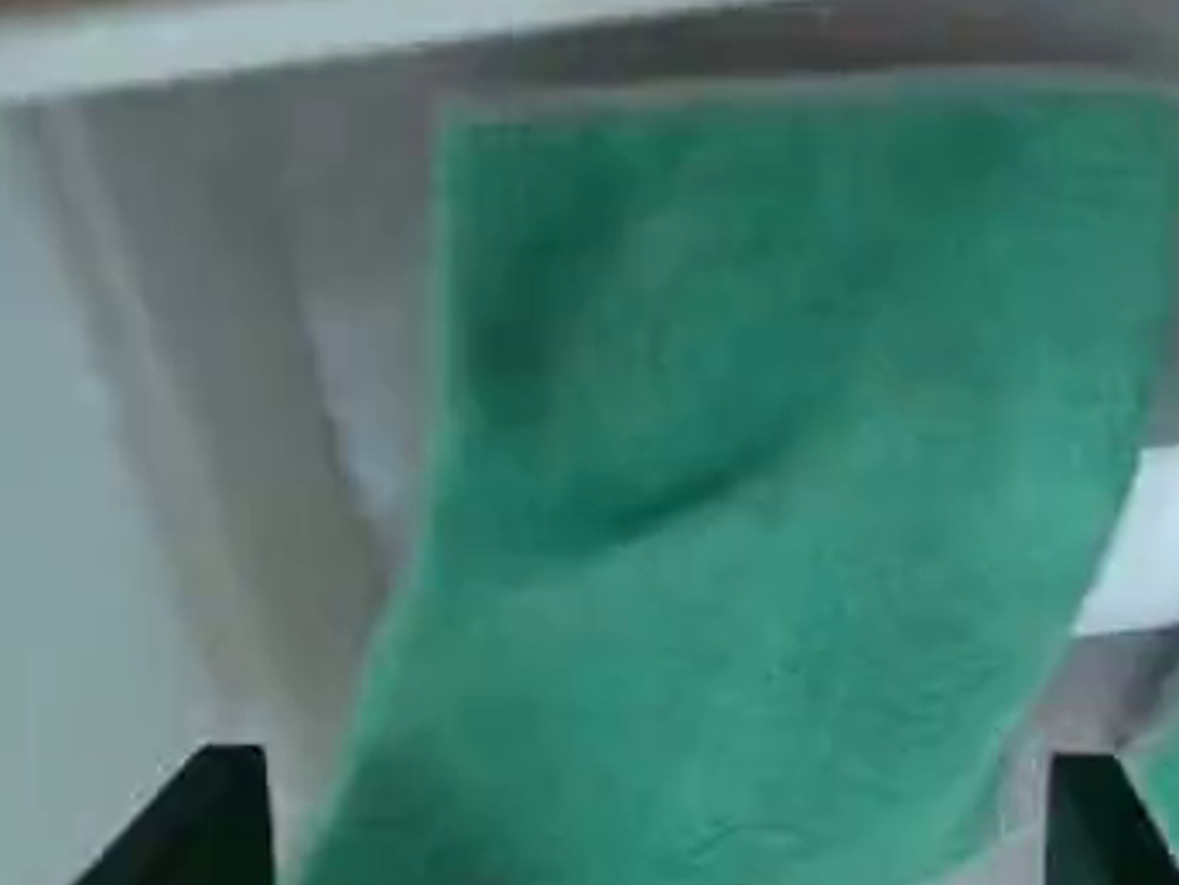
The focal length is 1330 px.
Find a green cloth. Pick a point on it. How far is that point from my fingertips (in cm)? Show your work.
Where the fingertips would meet: at (667, 770), depth ≈ 15.6 cm
Green cloth: at (794, 370), depth ≈ 18.8 cm
Ahead = object depth − fingertip depth = 18.8 − 15.6 = 3.2 cm
Right of the fingertips ≈ 1.6 cm
Down from the fingertips ≈ -4.6 cm
Total distance = √(ahead² + right² + down²) = √(3.2² + 1.6² + (-4.6)²) = 5.8 cm
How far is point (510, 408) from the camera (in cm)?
18.6
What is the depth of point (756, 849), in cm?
18.9
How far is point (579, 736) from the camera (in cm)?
18.3
